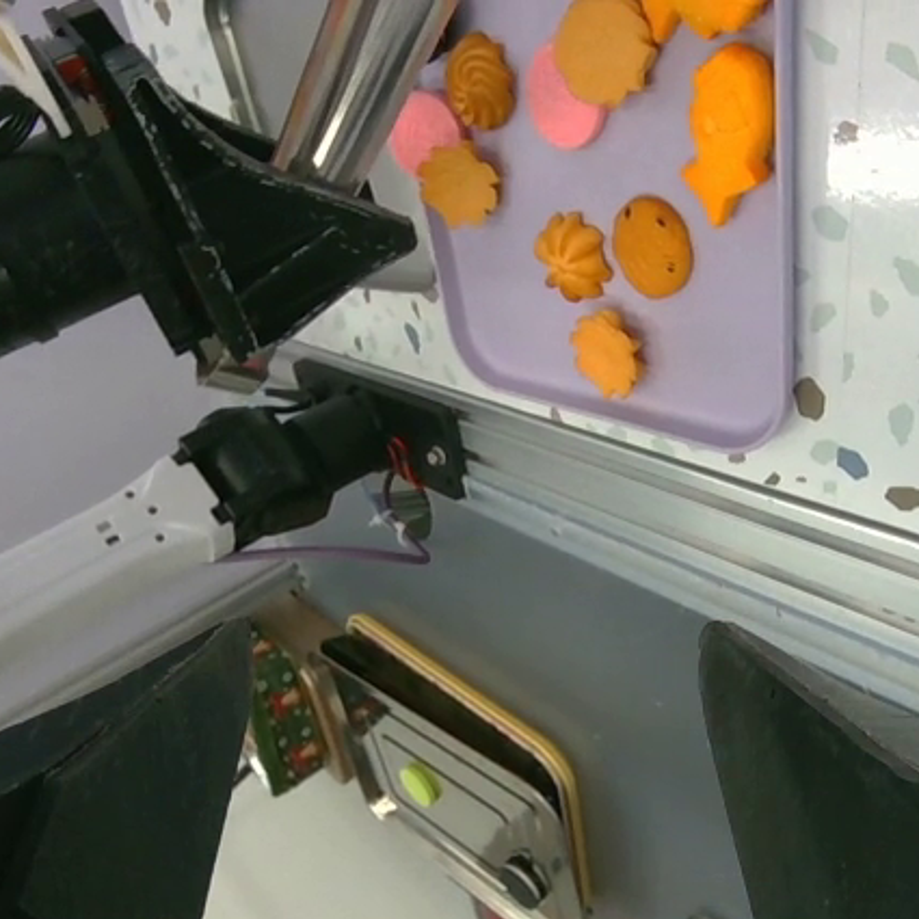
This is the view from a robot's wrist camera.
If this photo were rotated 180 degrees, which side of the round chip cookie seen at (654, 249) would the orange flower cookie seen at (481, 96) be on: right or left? right
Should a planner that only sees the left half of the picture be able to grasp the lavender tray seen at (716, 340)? no
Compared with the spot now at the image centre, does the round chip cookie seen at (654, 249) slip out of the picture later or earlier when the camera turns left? earlier
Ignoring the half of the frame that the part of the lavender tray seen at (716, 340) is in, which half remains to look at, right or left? left
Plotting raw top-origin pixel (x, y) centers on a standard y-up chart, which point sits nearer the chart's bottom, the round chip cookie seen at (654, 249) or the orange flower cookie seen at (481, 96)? the orange flower cookie
